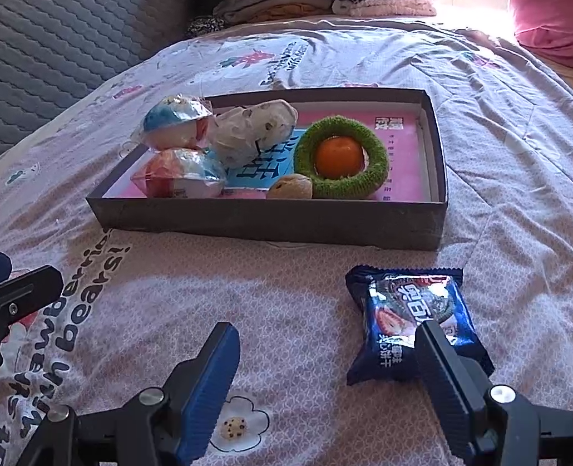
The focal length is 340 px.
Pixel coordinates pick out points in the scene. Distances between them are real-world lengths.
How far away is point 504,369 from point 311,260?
13.4 cm

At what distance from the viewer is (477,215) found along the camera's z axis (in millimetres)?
224

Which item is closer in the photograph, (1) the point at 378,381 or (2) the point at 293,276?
(1) the point at 378,381

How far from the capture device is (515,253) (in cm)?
18.6

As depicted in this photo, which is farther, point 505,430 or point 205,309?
point 205,309

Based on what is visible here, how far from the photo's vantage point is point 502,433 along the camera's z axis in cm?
5.5

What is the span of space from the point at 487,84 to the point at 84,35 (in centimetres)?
107.0

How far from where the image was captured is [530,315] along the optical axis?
153 millimetres

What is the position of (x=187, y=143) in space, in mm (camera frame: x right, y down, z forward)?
(-86, -76, 277)

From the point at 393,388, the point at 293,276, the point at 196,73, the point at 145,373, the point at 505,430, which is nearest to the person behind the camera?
the point at 505,430

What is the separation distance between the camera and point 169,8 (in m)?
1.115

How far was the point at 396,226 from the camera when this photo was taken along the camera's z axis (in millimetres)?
209

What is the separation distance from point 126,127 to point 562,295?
57.5 centimetres

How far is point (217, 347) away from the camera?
0.341ft

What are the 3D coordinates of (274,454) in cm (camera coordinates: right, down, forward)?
(-0.8, 10.1, 13.3)

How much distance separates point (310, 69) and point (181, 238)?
0.409m

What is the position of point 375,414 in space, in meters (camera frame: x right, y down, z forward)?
(0.039, 0.084, 0.138)

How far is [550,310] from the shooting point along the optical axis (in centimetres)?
15.1

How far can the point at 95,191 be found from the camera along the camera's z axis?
29.4 centimetres

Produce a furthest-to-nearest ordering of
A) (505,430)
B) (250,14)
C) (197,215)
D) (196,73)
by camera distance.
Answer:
1. (250,14)
2. (196,73)
3. (197,215)
4. (505,430)

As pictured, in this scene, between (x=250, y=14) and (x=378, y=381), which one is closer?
(x=378, y=381)

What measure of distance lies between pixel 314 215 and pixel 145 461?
0.597 feet

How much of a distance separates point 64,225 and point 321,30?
0.756 meters
